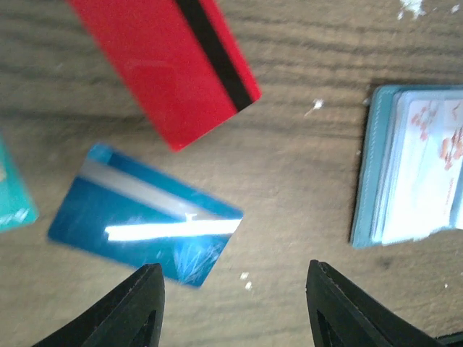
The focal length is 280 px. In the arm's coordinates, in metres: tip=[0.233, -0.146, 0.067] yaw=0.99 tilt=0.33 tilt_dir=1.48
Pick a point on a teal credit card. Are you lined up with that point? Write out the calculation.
Teal credit card: at (18, 210)
Spot straight below the gripper: (201, 210)
Error right in the image ≈ -0.084 m
Error up in the image ≈ 0.011 m
Image right, in the arm's axes = (cos(yaw), sin(yaw)) = (cos(0.99), sin(0.99)) = (0.549, 0.836)
Image up, in the arm's axes = (-sin(yaw), cos(yaw)) = (-0.836, 0.549)
Move = error right * image right + error up * image up = -0.084 * (0.549, 0.836) + 0.011 * (-0.836, 0.549) = (-0.055, -0.064) m
Goal = tip + move = (0.233, -0.146) + (-0.055, -0.064) = (0.178, -0.210) m
Length of the move = sqrt((-0.055)^2 + (-0.064)^2) = 0.084 m
Lined up (within 0.02 m)? 0.084 >= 0.02, so no
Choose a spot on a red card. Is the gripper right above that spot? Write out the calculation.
Red card: at (172, 50)
Spot straight below the gripper: (201, 210)
Error right in the image ≈ -0.010 m
Error up in the image ≈ 0.079 m
Image right, in the arm's axes = (cos(yaw), sin(yaw)) = (cos(0.99), sin(0.99)) = (0.549, 0.836)
Image up, in the arm's axes = (-sin(yaw), cos(yaw)) = (-0.836, 0.549)
Move = error right * image right + error up * image up = -0.010 * (0.549, 0.836) + 0.079 * (-0.836, 0.549) = (-0.072, 0.035) m
Goal = tip + move = (0.233, -0.146) + (-0.072, 0.035) = (0.161, -0.111) m
Length of the move = sqrt((-0.072)^2 + 0.035^2) = 0.080 m
Lined up (within 0.02 m)? 0.080 >= 0.02, so no
